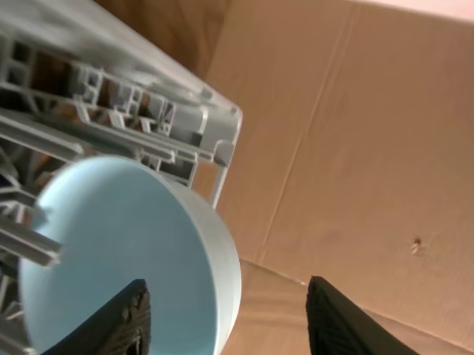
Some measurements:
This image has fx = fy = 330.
Q1. right of the claw: the light blue cup at (x=137, y=230)? True or false?
A1. False

Q2. How much reach is still needed along the approach axis to get level with the light blue cup at (x=137, y=230)? Use a full sentence.
A2. Looking down the gripper's axis, the fingertips are behind the light blue cup at (x=137, y=230) by 94 mm.

